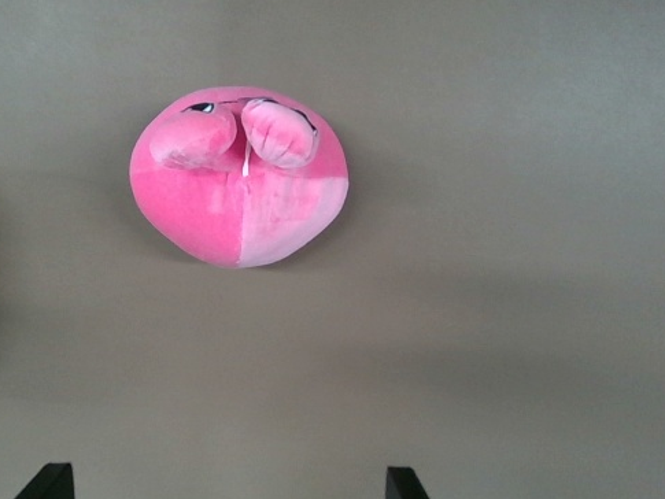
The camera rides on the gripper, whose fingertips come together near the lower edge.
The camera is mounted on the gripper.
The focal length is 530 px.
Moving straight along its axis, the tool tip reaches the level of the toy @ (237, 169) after 23.3cm.
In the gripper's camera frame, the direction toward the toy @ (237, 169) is up.
